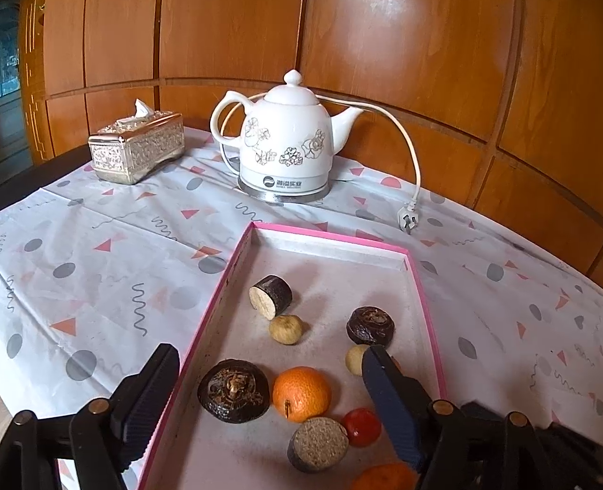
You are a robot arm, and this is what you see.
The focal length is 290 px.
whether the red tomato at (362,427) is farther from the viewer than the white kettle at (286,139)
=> no
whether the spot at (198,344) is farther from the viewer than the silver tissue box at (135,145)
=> no
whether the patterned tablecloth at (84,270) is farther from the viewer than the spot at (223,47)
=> no
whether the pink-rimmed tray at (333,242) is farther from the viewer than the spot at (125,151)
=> no
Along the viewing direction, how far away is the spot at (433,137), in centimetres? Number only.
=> 46
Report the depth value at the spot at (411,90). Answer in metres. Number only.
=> 0.43
